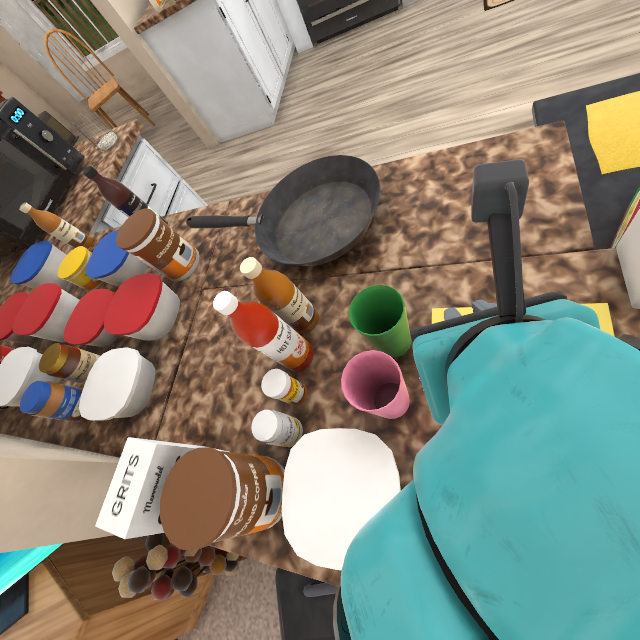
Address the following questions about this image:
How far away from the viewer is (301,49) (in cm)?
295.3

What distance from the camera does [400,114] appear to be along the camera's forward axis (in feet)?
6.854

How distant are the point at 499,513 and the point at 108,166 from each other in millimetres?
1670

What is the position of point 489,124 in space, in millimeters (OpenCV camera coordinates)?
(930, -1072, 1771)

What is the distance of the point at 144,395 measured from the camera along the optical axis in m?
0.677

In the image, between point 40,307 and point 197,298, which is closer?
point 197,298

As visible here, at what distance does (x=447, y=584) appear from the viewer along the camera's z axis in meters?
0.095

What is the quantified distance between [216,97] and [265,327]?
277.7cm

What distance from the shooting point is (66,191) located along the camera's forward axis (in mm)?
1381

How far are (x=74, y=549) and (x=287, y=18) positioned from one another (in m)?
3.787

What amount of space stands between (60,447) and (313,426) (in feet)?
1.987

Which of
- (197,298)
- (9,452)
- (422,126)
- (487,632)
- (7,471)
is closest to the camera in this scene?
(487,632)

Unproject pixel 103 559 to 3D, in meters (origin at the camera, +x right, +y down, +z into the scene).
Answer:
(-0.756, 0.836, 1.127)

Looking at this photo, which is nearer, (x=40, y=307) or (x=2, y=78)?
(x=40, y=307)

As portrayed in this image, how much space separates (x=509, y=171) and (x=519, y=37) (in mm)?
2673

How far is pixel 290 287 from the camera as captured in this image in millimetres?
509

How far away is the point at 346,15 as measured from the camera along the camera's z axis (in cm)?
265.2

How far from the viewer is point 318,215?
0.711 meters

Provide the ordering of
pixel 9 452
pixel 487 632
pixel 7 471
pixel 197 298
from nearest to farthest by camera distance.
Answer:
1. pixel 487 632
2. pixel 7 471
3. pixel 9 452
4. pixel 197 298

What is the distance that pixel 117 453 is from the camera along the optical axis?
2.172ft

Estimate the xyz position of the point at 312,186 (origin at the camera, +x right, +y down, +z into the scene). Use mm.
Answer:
(-18, -312, 754)

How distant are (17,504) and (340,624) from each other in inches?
21.45
